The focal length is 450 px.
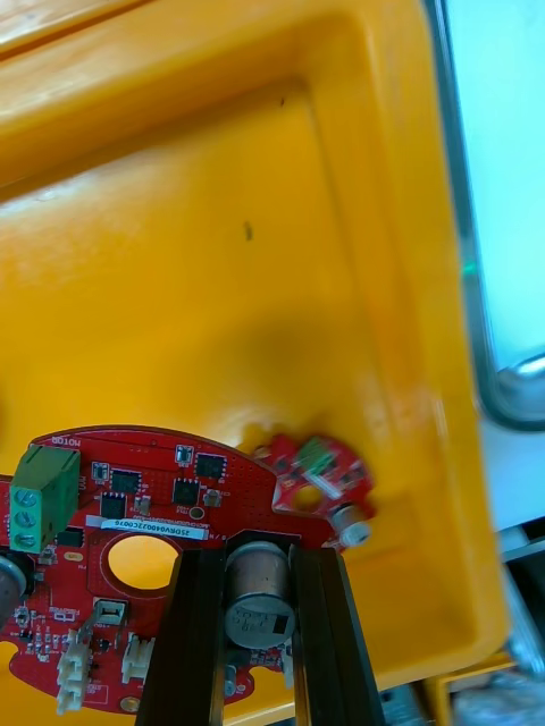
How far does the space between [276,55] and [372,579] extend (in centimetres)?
27.0

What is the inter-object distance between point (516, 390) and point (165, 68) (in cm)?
20.9

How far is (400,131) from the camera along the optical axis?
0.400 ft

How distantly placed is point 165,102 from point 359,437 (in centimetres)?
18.1

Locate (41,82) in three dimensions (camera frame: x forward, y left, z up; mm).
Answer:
(110, 55, 67)

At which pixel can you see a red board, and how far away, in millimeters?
(147,500), 103 millimeters

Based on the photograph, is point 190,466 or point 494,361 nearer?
point 190,466

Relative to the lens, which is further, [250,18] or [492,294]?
[492,294]

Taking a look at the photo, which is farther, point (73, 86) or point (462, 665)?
point (462, 665)

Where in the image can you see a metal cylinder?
(258, 606)

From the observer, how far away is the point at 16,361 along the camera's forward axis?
8.10 inches

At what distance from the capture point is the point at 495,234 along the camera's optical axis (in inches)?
7.92

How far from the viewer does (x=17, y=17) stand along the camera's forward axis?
0.342 ft

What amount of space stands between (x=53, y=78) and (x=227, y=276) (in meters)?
0.10

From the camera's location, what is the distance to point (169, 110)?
0.16 metres

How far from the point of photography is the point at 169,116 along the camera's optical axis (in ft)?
0.55

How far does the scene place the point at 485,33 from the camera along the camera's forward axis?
0.555ft

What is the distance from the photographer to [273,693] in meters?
0.23

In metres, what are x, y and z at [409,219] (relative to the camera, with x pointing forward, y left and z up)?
(0.133, -0.044, 0.040)
